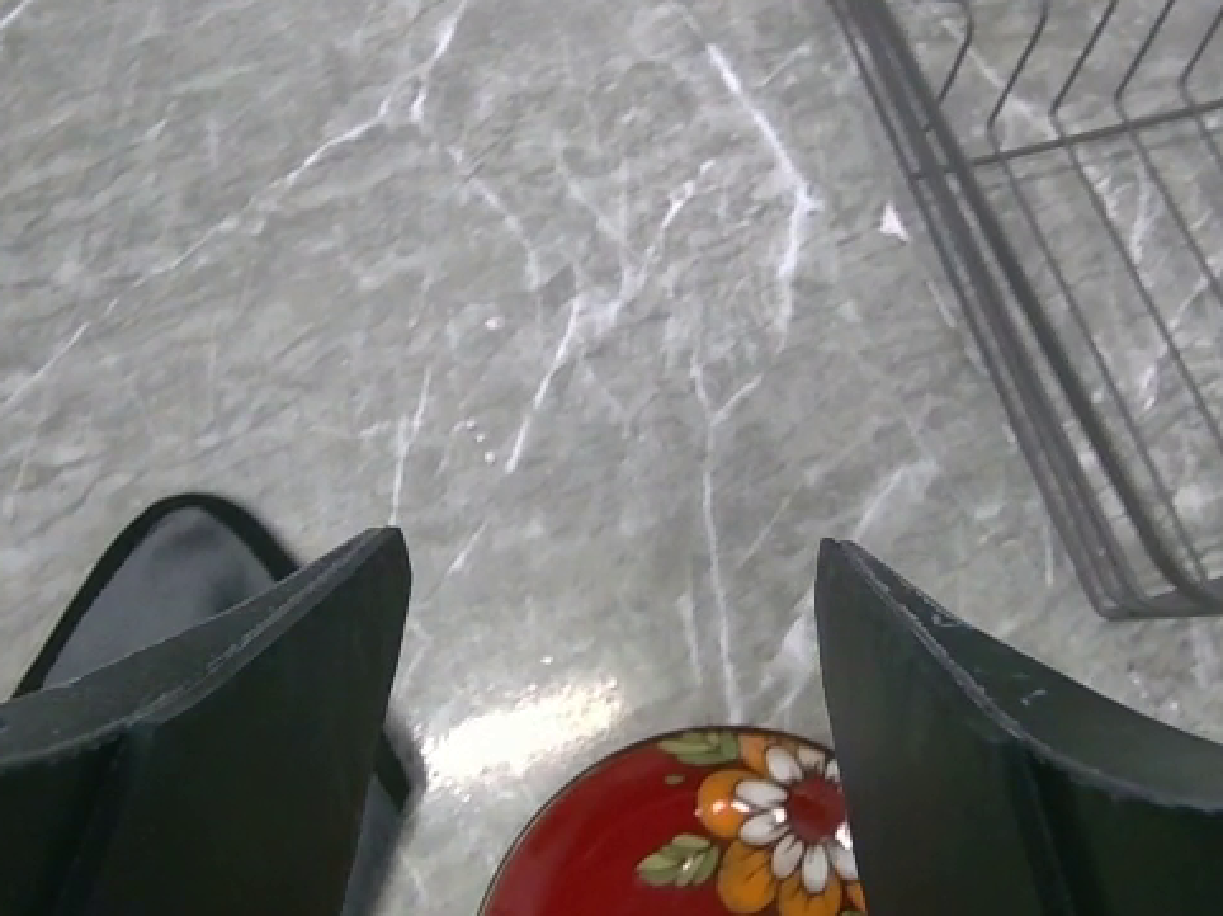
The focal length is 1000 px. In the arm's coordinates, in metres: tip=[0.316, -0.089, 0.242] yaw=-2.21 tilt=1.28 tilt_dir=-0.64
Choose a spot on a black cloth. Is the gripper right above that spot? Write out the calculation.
Black cloth: pixel (166, 574)
Where the gripper would land: (639, 733)
Offset right in the picture ≈ -0.180 m
Offset up in the picture ≈ 0.054 m
Picture right, in the arm's axes = (cos(yaw), sin(yaw)) = (cos(-2.21), sin(-2.21)) = (-0.597, -0.803)
Picture up, in the arm's axes = (-sin(yaw), cos(yaw)) = (0.803, -0.597)
Move = offset right × picture right + offset up × picture up = -0.180 × (-0.597, -0.803) + 0.054 × (0.803, -0.597) = (0.151, 0.112) m
New position = tip + move = (0.316, -0.089) + (0.151, 0.112) = (0.467, 0.023) m
Length of the move = √(0.151² + 0.112²) = 0.188 m
Lined up (within 0.02 m)? 0.188 ≥ 0.02, so no
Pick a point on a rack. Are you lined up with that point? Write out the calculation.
Rack: pixel (1160, 206)
Where the gripper would land: (639, 733)
Offset right in the picture ≈ 0.227 m
Offset up in the picture ≈ 0.224 m
Picture right, in the arm's axes = (cos(yaw), sin(yaw)) = (cos(-2.21), sin(-2.21)) = (-0.597, -0.803)
Picture up, in the arm's axes = (-sin(yaw), cos(yaw)) = (0.803, -0.597)
Move = offset right × picture right + offset up × picture up = 0.227 × (-0.597, -0.803) + 0.224 × (0.803, -0.597) = (0.044, -0.316) m
New position = tip + move = (0.316, -0.089) + (0.044, -0.316) = (0.360, -0.405) m
Length of the move = √(0.044² + (-0.316)²) = 0.319 m
Lined up (within 0.02 m)? 0.319 ≥ 0.02, so no
